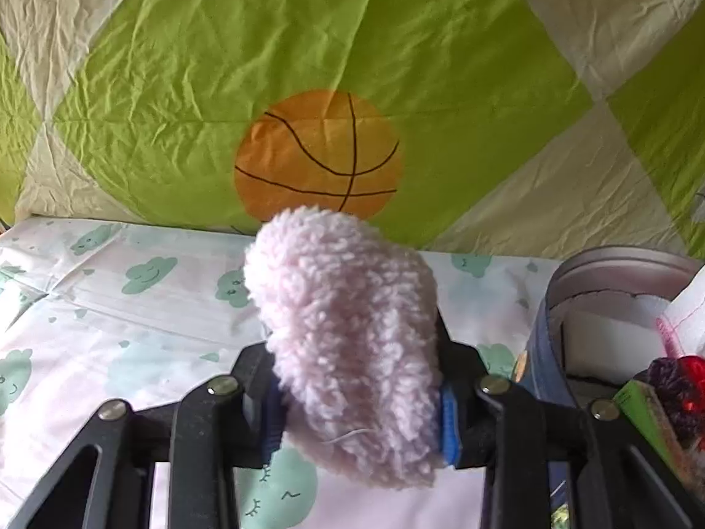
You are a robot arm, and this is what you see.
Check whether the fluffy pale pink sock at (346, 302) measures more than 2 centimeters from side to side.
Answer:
yes
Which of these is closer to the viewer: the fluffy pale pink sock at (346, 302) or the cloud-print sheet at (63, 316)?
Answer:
the fluffy pale pink sock
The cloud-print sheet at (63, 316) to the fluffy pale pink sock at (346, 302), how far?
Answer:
approximately 29.1 centimeters
